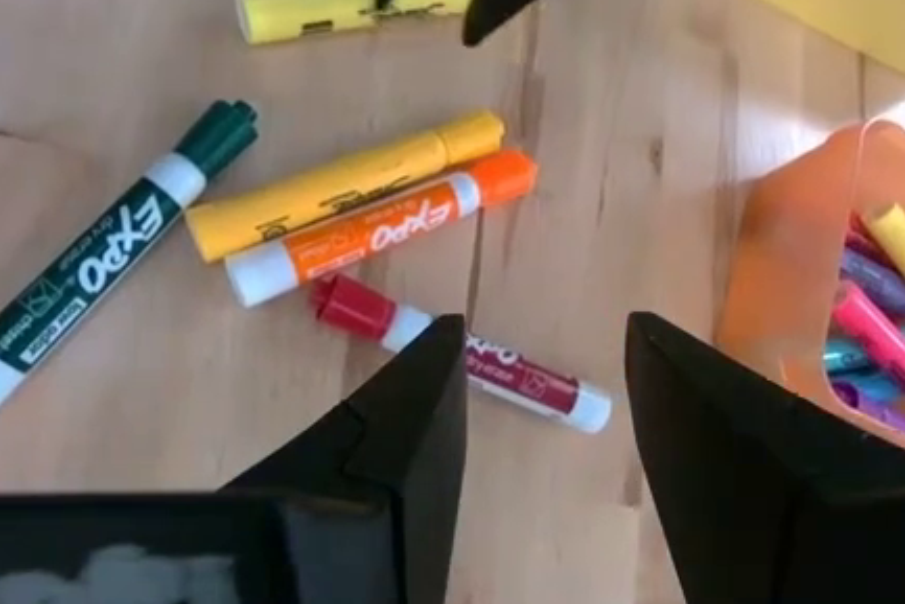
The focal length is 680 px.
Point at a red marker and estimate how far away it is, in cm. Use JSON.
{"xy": [358, 310], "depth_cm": 23.0}
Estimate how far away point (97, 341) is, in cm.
21.0
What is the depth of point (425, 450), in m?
0.071
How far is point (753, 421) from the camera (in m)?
0.072
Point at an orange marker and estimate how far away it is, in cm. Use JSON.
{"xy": [297, 258], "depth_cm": 22.2}
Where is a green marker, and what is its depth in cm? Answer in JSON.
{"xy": [19, 339], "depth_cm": 18.7}
